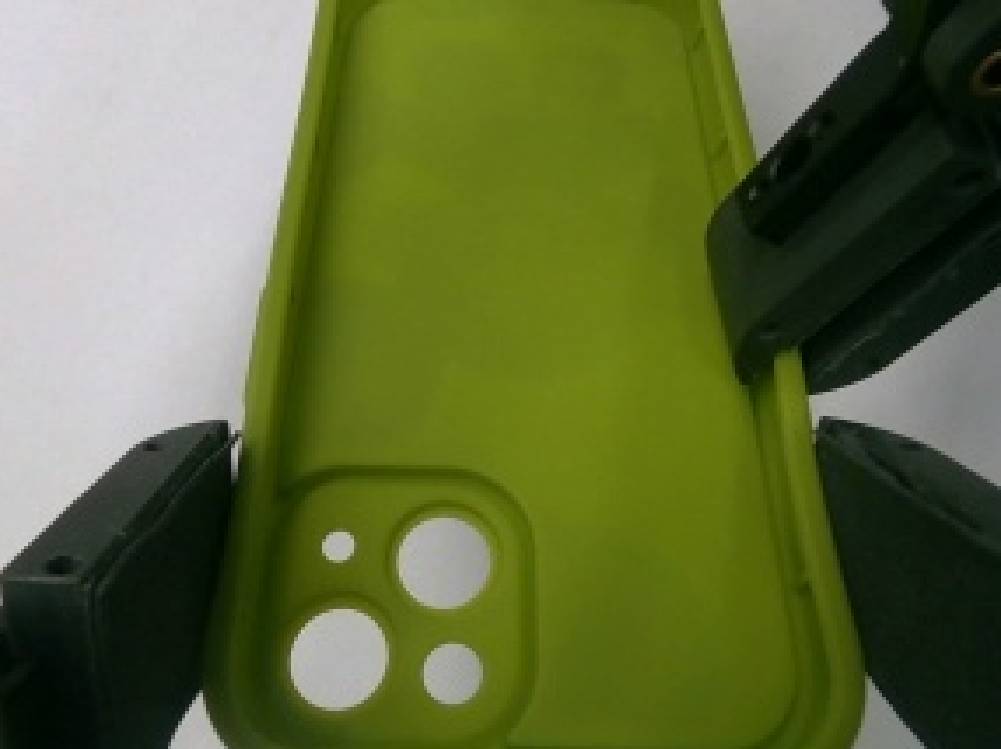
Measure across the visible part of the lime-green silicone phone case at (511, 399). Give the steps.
Actual size ≈ 6.9 cm
Edge pixels: (250, 399), (803, 399)
Size in pixels = 803 − 250 = 553 px
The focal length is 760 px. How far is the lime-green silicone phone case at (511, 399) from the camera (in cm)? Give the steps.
Depth = focal length × actual size ÷ size in pixels = 760 × 6.9 ÷ 553 = 9.5 cm
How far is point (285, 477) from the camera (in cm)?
9.3
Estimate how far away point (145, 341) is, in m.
0.241
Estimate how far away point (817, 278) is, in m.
0.092
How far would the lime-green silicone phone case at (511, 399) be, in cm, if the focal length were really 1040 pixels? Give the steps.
Depth = focal length × actual size ÷ size in pixels = 1040 × 6.9 ÷ 553 = 13.0 cm
